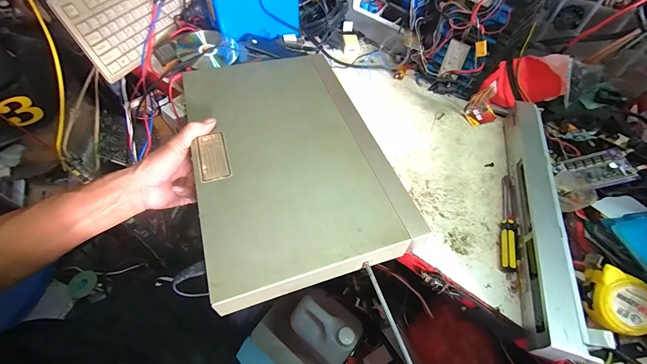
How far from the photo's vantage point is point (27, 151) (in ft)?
2.211

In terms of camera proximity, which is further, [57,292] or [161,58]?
[57,292]

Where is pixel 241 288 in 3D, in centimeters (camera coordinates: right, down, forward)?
(-8.7, 11.3, 30.7)

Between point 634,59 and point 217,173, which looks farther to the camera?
point 634,59

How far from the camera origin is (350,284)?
75.9 cm

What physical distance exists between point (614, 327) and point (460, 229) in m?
0.189

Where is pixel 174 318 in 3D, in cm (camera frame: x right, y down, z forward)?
(-23.2, 21.2, 44.7)

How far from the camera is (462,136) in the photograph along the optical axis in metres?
0.538

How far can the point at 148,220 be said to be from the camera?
82.3cm

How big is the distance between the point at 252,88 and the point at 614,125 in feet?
2.070

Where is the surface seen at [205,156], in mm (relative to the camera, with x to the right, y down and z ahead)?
(-168, -36, 409)

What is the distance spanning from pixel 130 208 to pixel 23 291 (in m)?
0.376

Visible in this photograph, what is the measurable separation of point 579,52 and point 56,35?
1.212 m

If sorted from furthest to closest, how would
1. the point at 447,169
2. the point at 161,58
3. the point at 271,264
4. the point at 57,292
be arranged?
the point at 57,292 > the point at 161,58 > the point at 447,169 > the point at 271,264

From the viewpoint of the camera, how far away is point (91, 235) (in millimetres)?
388

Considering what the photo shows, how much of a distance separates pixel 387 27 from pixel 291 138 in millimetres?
415

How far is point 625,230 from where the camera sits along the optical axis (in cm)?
36.2

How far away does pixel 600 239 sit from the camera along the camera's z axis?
41.0cm

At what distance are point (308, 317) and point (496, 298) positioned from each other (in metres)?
0.498

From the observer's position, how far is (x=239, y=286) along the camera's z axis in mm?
308

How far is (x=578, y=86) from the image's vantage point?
51.0cm

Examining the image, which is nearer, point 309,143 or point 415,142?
point 309,143

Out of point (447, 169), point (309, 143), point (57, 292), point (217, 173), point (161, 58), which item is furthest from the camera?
point (57, 292)
